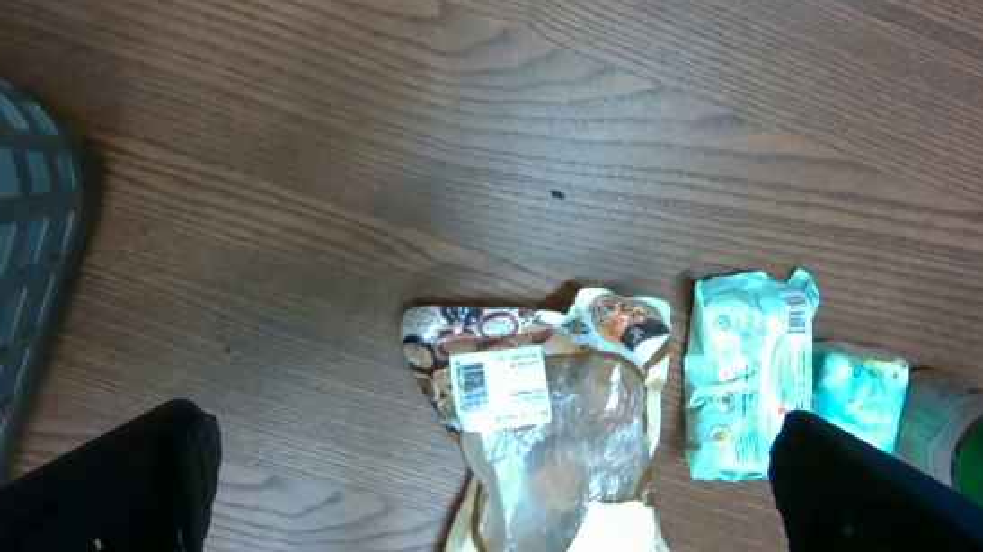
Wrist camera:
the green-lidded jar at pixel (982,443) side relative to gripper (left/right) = right
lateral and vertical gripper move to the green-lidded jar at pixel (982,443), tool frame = right by 0.257 m / down by 0.160 m
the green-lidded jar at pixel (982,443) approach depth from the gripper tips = 0.152 m
